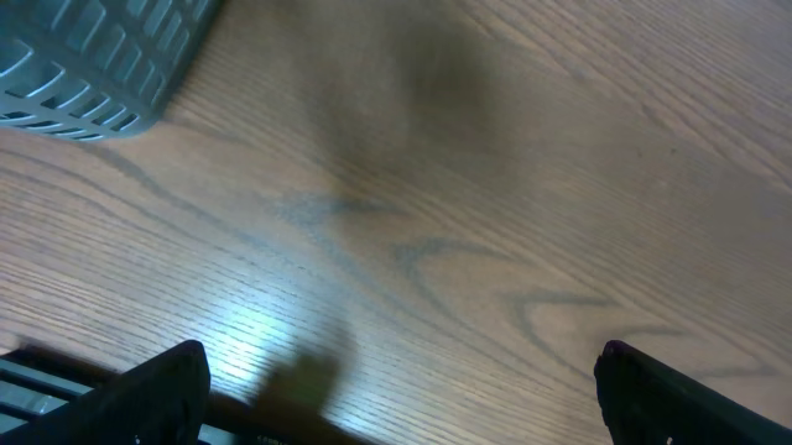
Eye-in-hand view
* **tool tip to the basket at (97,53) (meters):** 0.211
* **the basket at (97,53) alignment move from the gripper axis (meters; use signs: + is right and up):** -0.146, 0.061
